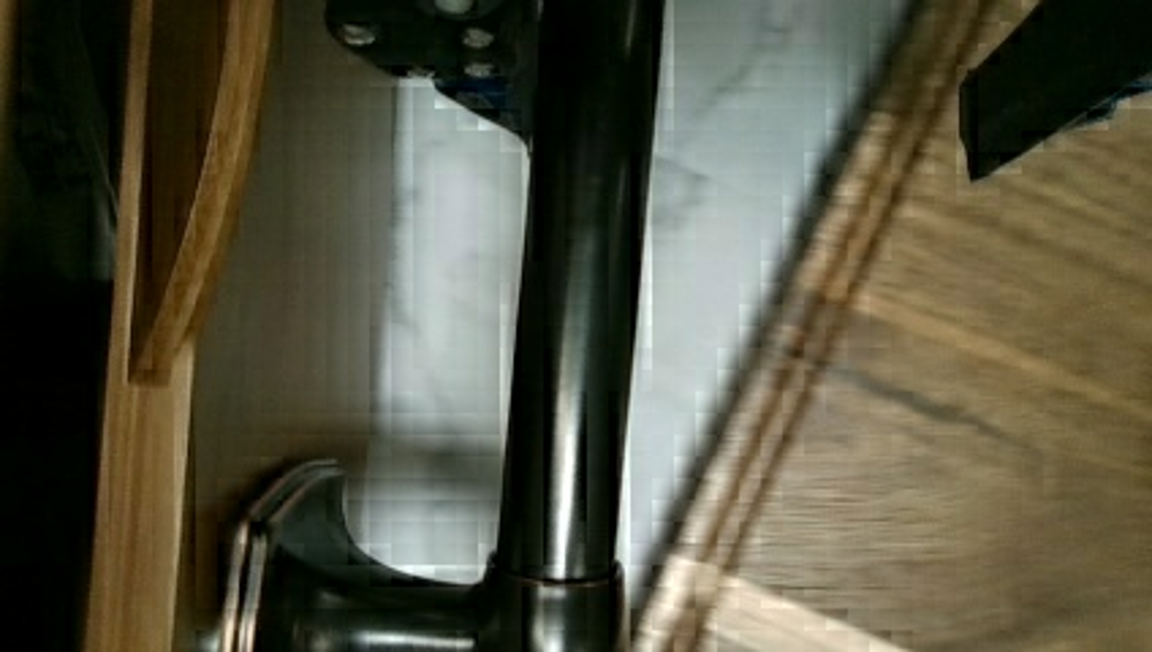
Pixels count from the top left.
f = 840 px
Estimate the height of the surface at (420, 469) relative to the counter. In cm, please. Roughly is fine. Roughly 0 centimetres
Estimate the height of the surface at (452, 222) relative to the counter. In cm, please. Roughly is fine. Roughly 0 centimetres
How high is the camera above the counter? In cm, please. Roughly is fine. Roughly 22 centimetres
